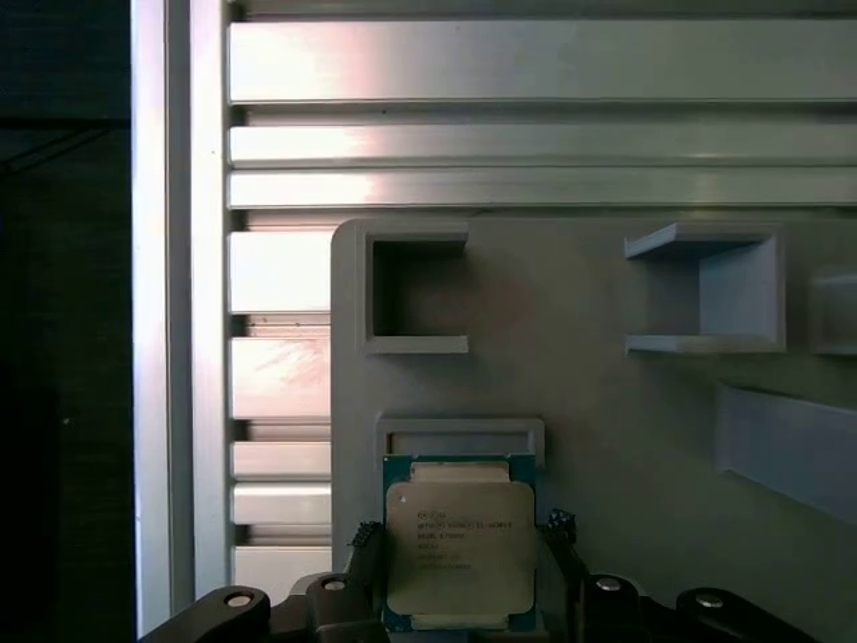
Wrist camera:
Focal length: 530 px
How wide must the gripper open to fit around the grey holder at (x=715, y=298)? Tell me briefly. Around 4.6 cm, I'd say.
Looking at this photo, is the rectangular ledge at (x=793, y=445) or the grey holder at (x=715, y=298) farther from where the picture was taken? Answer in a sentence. The grey holder is deeper.
